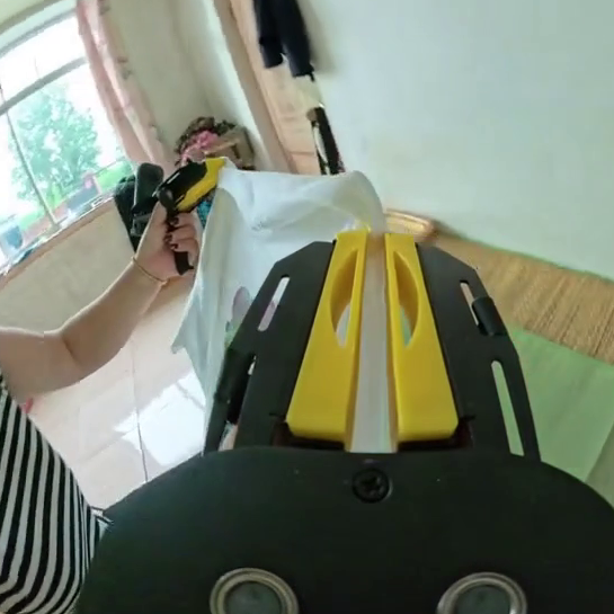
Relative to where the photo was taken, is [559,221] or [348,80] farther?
[348,80]

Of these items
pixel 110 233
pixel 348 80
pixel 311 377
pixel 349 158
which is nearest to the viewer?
pixel 311 377

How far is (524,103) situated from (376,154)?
2.173 ft

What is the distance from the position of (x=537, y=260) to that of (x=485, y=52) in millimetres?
610

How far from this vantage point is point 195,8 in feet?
5.611

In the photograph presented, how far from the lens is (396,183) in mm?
1131

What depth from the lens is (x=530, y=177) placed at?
0.633 meters

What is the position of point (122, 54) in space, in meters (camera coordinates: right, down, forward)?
(-1.865, -2.137, 2.078)

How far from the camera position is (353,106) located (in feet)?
3.456

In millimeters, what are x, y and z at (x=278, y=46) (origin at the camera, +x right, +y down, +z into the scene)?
(-172, -1057, 1032)

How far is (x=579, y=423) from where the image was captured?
44.2 cm

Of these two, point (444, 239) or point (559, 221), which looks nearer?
point (559, 221)

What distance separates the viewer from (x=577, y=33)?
0.300 metres

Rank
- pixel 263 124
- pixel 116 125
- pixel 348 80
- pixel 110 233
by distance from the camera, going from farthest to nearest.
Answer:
pixel 110 233, pixel 116 125, pixel 263 124, pixel 348 80

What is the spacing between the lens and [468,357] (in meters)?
0.070

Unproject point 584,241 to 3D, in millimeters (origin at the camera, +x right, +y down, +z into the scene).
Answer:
(714, -140, 598)

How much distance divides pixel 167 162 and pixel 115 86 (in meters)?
0.897

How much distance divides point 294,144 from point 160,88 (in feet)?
5.715

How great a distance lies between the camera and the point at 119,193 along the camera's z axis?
106.92 inches

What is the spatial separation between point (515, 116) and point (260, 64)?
169.6 cm

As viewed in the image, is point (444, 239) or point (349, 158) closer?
point (444, 239)

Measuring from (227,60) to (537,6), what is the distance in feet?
6.897

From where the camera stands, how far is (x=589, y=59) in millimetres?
316
